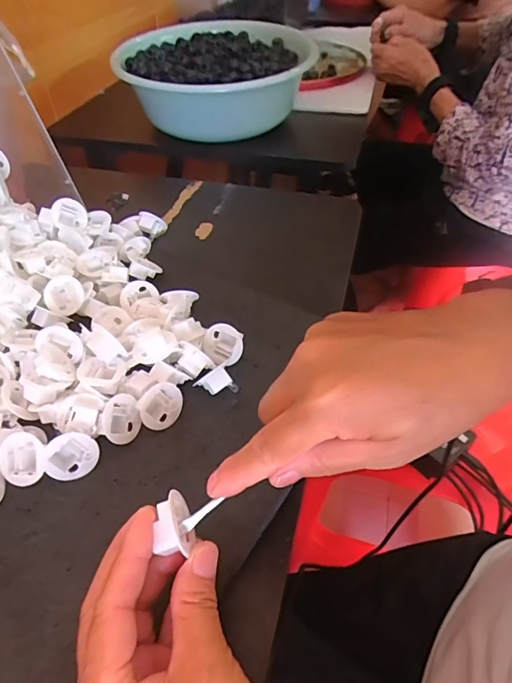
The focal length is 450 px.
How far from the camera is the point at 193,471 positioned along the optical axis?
29.5 cm

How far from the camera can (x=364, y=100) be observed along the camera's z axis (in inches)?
34.87

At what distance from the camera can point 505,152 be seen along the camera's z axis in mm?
695

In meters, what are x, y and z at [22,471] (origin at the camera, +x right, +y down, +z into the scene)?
(-0.148, 0.083, 0.283)

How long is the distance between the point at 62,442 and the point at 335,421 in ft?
0.593

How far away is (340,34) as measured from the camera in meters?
1.064

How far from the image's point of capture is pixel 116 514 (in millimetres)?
280

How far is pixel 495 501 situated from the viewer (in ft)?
1.862

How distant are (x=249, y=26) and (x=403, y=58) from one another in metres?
0.288

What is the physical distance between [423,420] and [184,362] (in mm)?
191

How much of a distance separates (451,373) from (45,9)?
87.5 centimetres

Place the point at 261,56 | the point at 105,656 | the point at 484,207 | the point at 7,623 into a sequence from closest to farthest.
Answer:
1. the point at 105,656
2. the point at 7,623
3. the point at 261,56
4. the point at 484,207

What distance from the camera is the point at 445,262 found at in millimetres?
908

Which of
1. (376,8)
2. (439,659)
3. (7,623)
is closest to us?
(7,623)

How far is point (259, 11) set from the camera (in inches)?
39.38

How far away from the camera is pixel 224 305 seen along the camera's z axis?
403 mm

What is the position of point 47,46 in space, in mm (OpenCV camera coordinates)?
(-350, -495, 750)

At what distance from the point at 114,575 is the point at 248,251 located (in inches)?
13.65

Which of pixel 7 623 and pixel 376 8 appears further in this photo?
pixel 376 8

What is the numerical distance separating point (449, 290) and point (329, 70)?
53.6 centimetres

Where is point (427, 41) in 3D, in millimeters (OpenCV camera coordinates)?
(332, -581, 866)

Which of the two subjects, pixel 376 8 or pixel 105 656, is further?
pixel 376 8

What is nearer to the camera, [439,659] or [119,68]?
[439,659]
